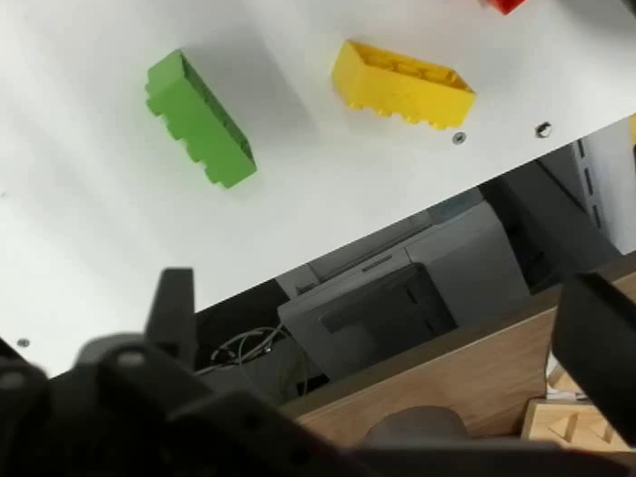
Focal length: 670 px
Given pixel [629, 211] and the green block at [201, 119], return the one closer to the camera.
=> green block at [201, 119]
Please compute the straight-line distance between the green block at [201, 119] and pixel [627, 218]. I need it in centimeters. Leave out the unit.
=> 96.0
What distance is pixel [460, 367] from the camera at in centimeters? Leave out the unit.
=> 67.3
How far back from the lens is pixel [378, 143] in centimeters? Leave out the unit.
=> 38.2
Which one is more distant from the lens: pixel [396, 471] or pixel [627, 218]?
=> pixel [627, 218]
Measure how far pixel [629, 211] and pixel [283, 420] are from each other. I need it in centimeters. Leave out the unit.
=> 111.8
How do pixel [283, 420] and pixel [377, 271] compare, which is closer to the camera?
=> pixel [283, 420]
